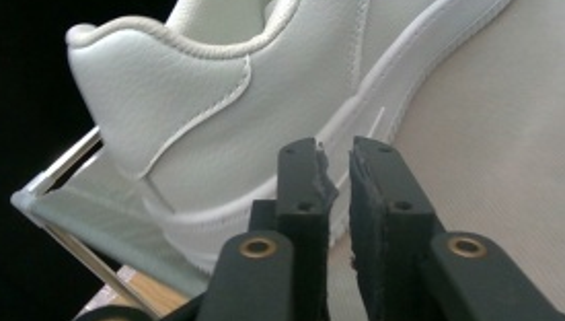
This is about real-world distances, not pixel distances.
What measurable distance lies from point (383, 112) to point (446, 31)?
58mm

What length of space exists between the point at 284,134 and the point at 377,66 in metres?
0.050

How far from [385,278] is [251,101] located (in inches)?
2.85

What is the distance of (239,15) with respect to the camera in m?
0.186

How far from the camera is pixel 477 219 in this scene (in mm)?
150

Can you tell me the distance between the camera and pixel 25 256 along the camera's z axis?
44.24 inches

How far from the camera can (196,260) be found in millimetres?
164

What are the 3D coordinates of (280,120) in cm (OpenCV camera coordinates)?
(-0.1, -1.3, 14.1)

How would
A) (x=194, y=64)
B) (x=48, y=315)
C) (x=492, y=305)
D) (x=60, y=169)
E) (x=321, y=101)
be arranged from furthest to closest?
1. (x=48, y=315)
2. (x=60, y=169)
3. (x=321, y=101)
4. (x=194, y=64)
5. (x=492, y=305)

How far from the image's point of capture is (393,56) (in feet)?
0.560

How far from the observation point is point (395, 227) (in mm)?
76

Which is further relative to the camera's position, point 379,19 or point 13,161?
point 13,161

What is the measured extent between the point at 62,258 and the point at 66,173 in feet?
3.260

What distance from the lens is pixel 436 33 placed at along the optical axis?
0.192 meters

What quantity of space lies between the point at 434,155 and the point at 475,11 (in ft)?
0.263

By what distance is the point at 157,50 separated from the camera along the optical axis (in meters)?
0.120

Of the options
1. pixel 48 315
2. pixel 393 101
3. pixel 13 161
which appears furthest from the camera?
pixel 48 315

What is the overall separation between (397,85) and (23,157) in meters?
1.113

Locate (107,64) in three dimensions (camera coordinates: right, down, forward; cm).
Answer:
(-4.8, -2.6, 12.2)

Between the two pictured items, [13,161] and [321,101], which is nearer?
[321,101]

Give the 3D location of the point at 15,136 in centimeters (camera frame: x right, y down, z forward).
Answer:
(-62.2, -5.6, 105.5)

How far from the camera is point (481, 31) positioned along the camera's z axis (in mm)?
217

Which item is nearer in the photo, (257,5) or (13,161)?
(257,5)
